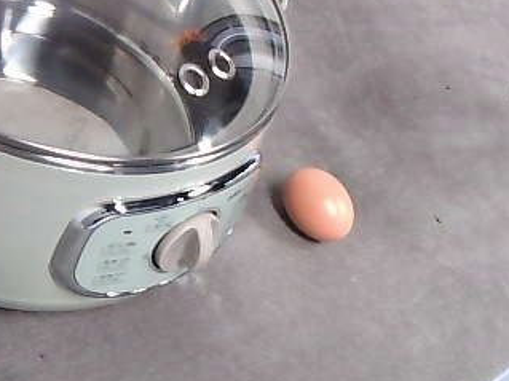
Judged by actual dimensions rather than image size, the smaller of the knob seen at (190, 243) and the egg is the knob.
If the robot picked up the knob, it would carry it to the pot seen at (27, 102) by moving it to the left in the frame.
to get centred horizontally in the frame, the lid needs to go right.
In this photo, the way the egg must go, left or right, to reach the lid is left.
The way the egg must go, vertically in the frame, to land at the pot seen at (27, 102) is up.
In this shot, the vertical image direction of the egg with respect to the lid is down.
